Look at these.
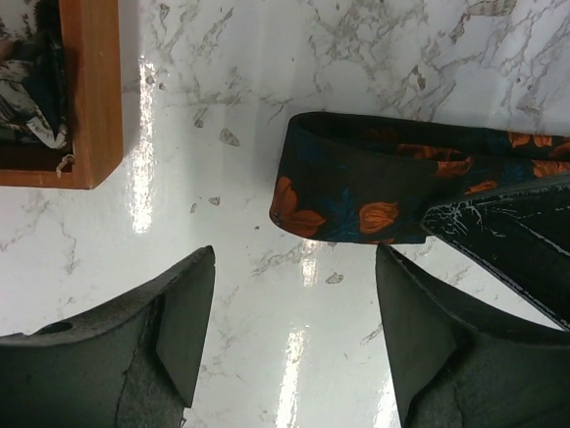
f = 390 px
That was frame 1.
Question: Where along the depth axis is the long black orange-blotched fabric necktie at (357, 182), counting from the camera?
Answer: 0.16 m.

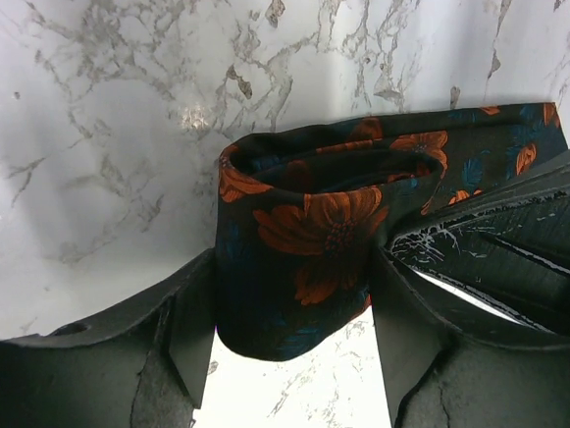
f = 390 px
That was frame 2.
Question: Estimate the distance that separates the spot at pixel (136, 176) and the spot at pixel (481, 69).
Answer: About 0.18 m, straight-line.

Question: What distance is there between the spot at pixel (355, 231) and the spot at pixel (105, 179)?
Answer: Just about 0.08 m.

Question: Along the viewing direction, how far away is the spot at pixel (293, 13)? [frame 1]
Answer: That's 0.17 m.

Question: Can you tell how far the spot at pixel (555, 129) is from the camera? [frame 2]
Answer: The camera is 0.23 m from the spot at pixel (555, 129).

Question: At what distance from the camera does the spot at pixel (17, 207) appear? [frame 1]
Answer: It's roughly 0.19 m from the lens.

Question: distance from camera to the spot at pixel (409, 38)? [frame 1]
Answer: I'd say 0.19 m.

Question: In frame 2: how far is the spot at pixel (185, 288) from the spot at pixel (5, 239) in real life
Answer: I'd say 0.06 m.

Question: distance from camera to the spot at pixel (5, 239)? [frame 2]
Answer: 0.12 m.

